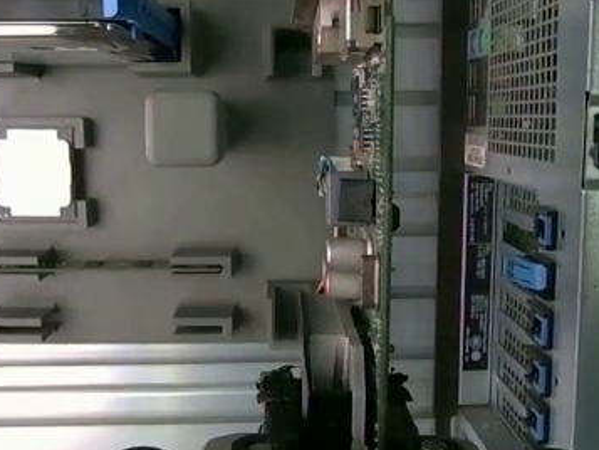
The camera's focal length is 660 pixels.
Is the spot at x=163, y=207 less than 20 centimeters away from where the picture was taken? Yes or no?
no
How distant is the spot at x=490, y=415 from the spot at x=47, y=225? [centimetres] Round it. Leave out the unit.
28
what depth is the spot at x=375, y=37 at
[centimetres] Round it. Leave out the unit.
13
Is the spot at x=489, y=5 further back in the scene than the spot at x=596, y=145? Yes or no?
yes
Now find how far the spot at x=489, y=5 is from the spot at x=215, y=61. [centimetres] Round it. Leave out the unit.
16
